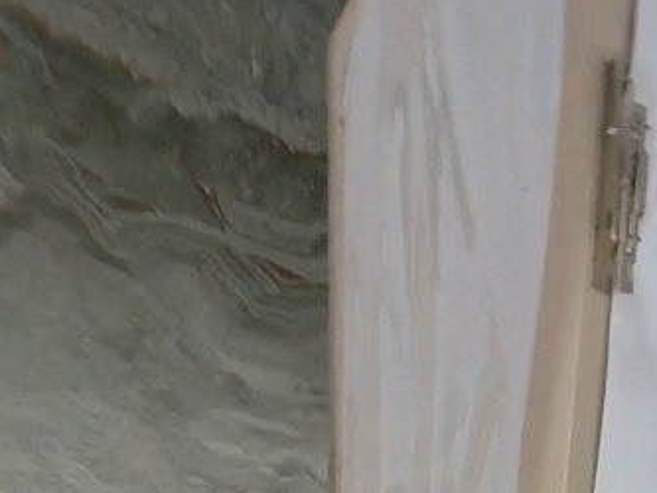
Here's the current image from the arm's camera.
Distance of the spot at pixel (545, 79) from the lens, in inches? roughly 12.2 in
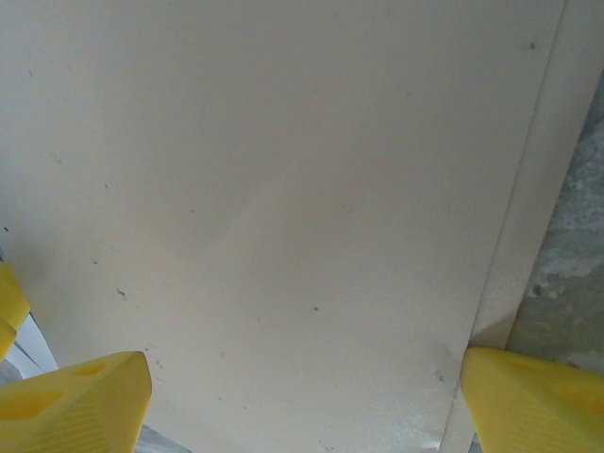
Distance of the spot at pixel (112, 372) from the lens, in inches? roughly 3.1 in
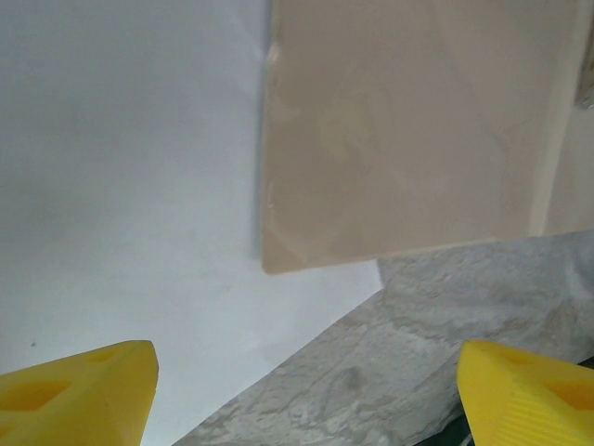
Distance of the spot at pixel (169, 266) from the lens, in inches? roughly 5.8 in
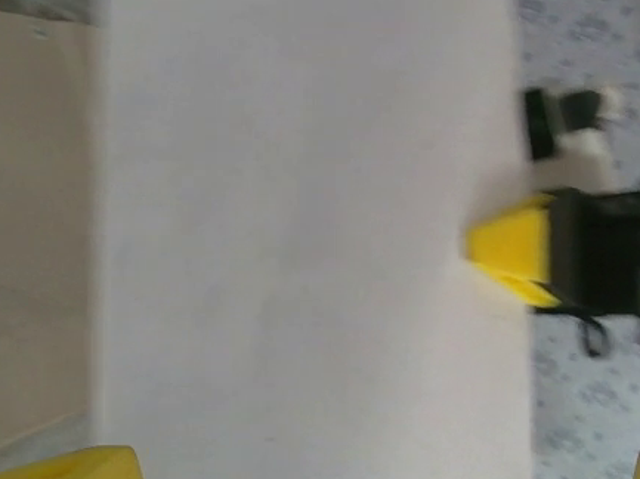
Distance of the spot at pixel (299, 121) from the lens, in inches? roughly 9.8 in
